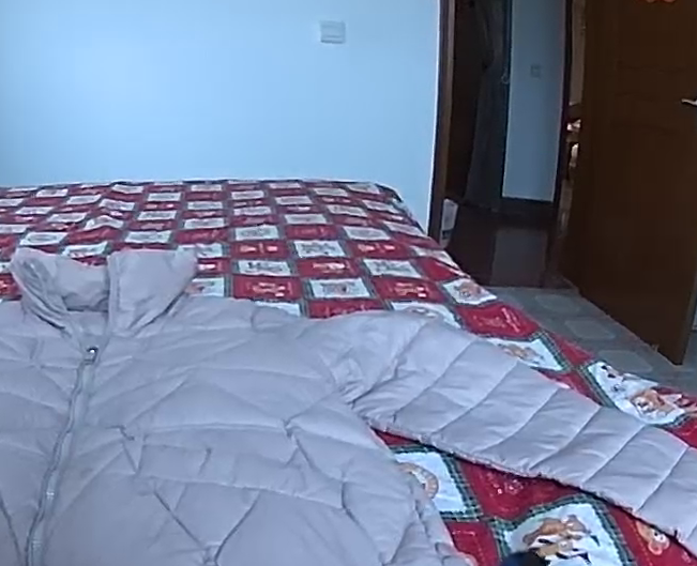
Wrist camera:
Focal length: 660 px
depth of the surface at x=176, y=236: 1089 millimeters
sensor-to-surface at x=473, y=141 distance: 4327 millimeters
d(the surface at x=473, y=141, the surface at x=256, y=454): 4180 millimeters
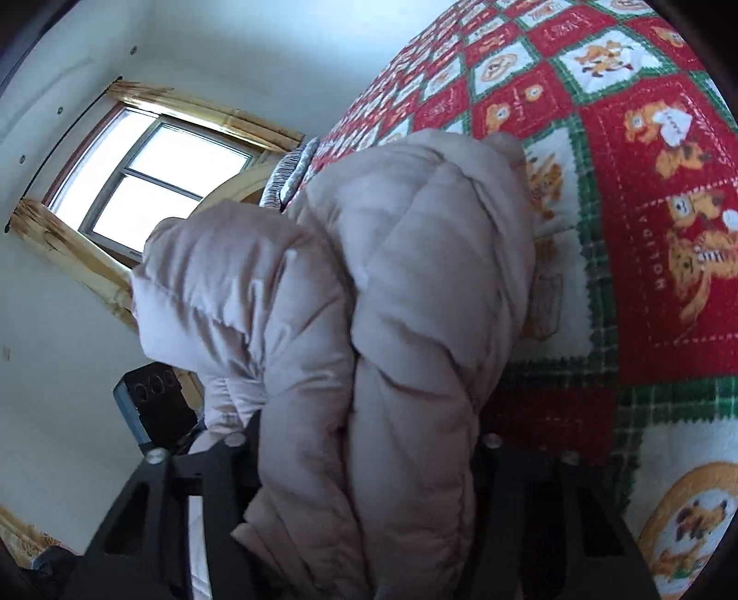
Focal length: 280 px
depth of the surface at x=251, y=485: 62 millimeters
sensor-to-surface at x=349, y=398 distance: 72 millimeters
d(the surface at x=455, y=306, the surface at x=598, y=375): 60 millimeters
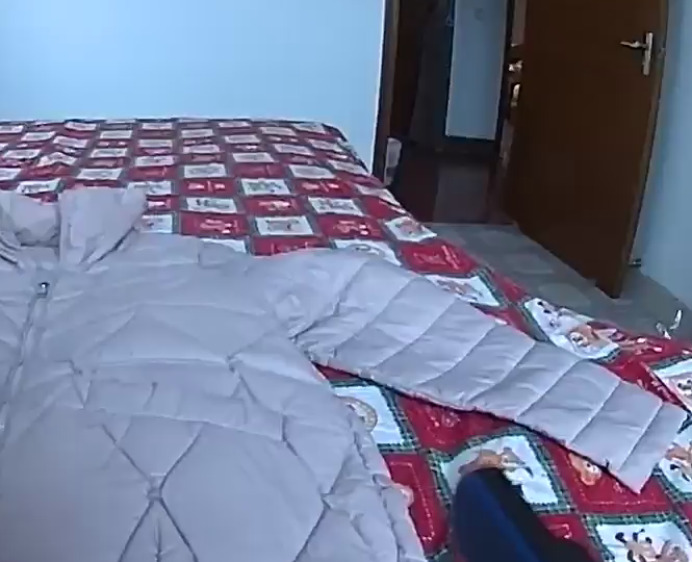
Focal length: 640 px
depth of the surface at x=591, y=152: 2468 millimeters
sensor-to-surface at x=433, y=193 distance: 3611 millimeters
d(the surface at x=341, y=193, the surface at x=433, y=193): 2642 millimeters
